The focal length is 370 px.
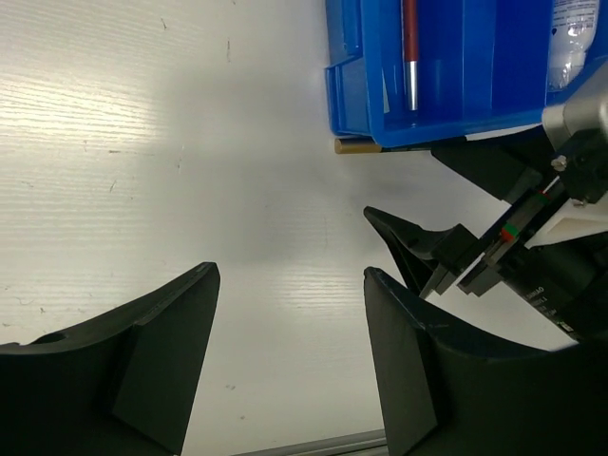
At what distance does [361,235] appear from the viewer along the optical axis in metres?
0.354

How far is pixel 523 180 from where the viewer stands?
0.807 feet

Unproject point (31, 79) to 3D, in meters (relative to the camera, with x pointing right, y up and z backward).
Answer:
(-0.178, 0.100, -0.242)

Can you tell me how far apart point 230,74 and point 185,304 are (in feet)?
0.720

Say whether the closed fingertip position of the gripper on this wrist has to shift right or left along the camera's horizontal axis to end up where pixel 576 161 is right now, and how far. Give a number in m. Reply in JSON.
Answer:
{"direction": "right", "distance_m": 0.105}

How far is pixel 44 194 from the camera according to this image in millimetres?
262

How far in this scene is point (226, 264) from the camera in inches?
12.57

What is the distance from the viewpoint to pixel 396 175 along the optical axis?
348mm

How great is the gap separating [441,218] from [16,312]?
376 mm

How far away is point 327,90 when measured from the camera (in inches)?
11.85

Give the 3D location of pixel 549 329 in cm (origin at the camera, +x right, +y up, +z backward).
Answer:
(32.3, -12.9, -48.6)

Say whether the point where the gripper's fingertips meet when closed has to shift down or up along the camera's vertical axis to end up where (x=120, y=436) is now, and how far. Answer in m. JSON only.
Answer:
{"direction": "down", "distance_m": 0.025}

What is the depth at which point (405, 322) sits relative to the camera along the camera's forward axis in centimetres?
8.8

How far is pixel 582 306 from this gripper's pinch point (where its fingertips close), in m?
0.153

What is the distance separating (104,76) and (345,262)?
0.245 m

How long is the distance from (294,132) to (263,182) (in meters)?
0.048

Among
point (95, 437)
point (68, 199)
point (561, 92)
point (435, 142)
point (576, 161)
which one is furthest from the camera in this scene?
point (561, 92)

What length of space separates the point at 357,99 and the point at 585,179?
0.497 feet

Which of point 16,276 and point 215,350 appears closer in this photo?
point 16,276

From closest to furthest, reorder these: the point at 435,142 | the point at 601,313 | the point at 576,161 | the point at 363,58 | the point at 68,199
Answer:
1. the point at 576,161
2. the point at 601,313
3. the point at 363,58
4. the point at 68,199
5. the point at 435,142

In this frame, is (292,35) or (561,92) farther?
(561,92)

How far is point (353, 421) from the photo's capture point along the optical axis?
418 millimetres

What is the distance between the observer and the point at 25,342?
0.285m

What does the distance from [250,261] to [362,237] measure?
0.355 ft

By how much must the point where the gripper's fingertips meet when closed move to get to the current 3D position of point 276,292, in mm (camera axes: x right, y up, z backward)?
(-19, -39, -193)

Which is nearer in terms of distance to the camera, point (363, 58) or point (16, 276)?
point (363, 58)

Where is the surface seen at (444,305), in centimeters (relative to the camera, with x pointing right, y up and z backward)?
(15.6, -8.2, -41.3)
